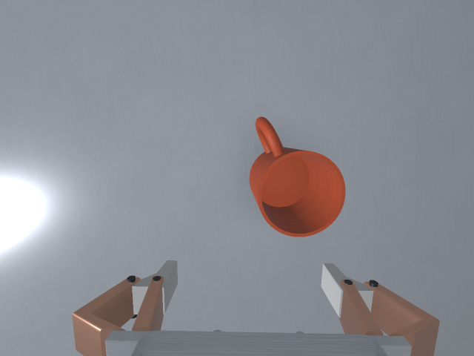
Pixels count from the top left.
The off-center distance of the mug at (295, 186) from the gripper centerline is 59 mm to the right.
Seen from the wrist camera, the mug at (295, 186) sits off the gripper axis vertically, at 39 mm up.
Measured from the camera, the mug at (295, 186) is 273 mm away.
